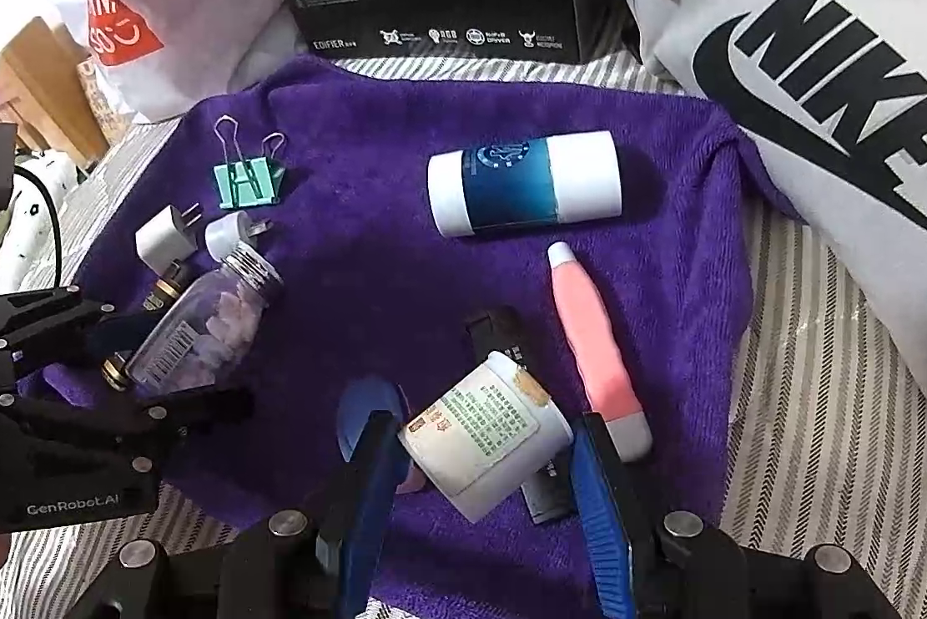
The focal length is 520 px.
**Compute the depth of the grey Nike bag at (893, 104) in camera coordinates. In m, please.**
0.110 m

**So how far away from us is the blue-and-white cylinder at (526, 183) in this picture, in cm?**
19.1 cm

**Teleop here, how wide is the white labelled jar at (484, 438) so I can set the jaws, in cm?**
3.1 cm

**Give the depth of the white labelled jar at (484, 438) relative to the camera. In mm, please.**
106 mm

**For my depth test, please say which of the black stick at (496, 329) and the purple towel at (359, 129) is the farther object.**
the purple towel

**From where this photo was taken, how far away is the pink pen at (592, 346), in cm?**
17.1 cm

